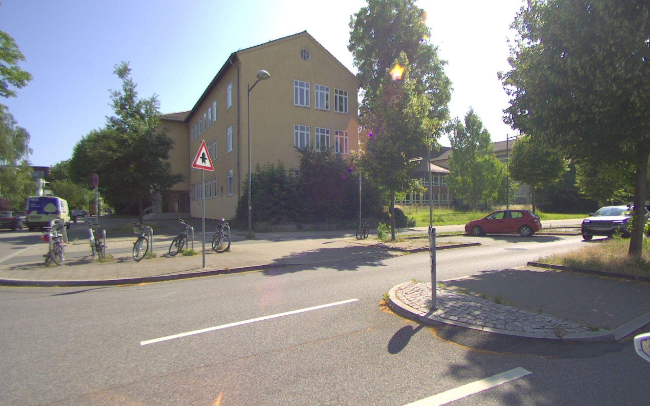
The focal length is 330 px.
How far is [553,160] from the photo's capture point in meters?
19.1

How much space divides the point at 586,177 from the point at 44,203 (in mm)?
41646

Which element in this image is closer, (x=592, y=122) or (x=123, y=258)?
(x=592, y=122)

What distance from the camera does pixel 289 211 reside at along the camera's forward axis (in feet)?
67.3

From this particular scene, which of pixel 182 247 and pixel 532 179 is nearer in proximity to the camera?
pixel 182 247

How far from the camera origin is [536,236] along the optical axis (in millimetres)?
15590

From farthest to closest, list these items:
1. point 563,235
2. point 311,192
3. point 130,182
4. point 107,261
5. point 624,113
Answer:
1. point 130,182
2. point 311,192
3. point 563,235
4. point 107,261
5. point 624,113

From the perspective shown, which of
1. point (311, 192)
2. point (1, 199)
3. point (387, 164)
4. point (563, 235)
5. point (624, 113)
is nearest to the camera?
point (624, 113)

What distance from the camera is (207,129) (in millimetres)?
34403

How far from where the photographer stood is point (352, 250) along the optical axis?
37.4ft

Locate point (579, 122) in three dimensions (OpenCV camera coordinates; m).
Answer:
(5.52, -1.75, 7.30)

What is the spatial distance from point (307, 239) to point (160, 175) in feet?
48.2

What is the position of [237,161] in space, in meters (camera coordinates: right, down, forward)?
(-6.93, -3.27, 25.69)

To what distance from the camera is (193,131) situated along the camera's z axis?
40937mm

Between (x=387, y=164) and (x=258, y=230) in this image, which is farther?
(x=258, y=230)

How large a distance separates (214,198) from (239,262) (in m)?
24.9

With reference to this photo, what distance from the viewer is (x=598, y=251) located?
7845 millimetres

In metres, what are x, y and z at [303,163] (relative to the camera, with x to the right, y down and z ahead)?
(-1.61, -2.70, 22.44)

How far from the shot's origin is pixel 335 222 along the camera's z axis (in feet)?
72.0

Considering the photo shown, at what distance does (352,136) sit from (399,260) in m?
23.1

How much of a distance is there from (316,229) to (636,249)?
14.0 meters

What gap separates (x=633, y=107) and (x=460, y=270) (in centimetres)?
499

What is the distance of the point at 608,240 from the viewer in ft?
29.5
